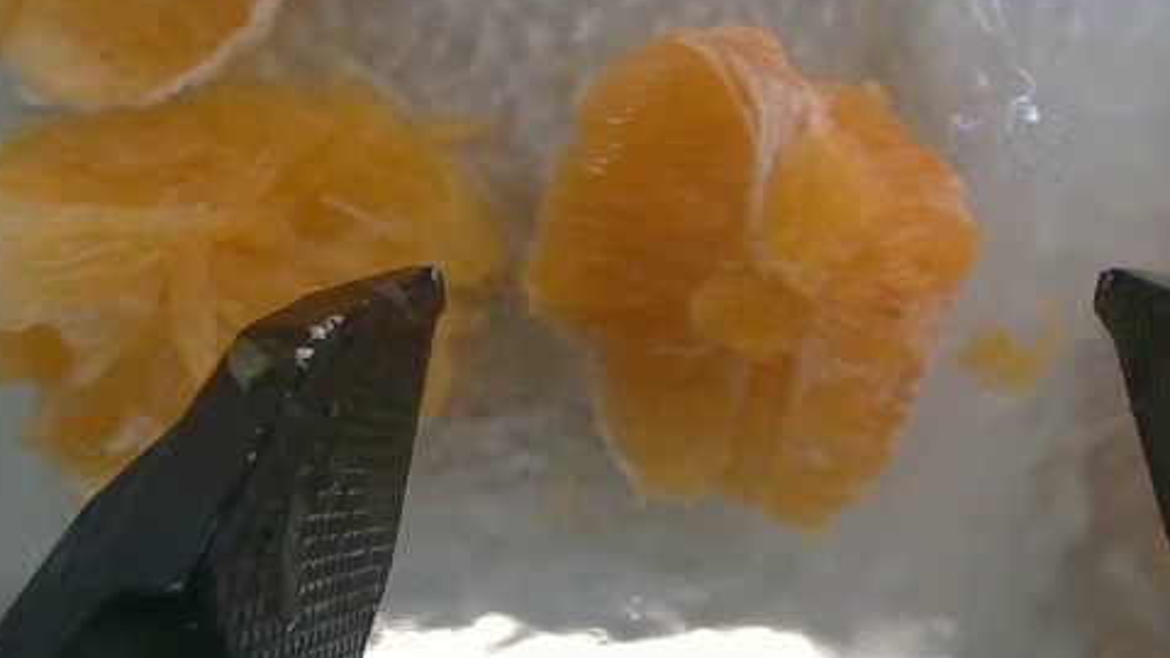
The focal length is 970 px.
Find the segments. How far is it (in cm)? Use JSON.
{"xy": [749, 271], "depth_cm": 9.7}
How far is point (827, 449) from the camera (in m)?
0.104
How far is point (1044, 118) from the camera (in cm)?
14.5
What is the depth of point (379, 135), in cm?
10.9
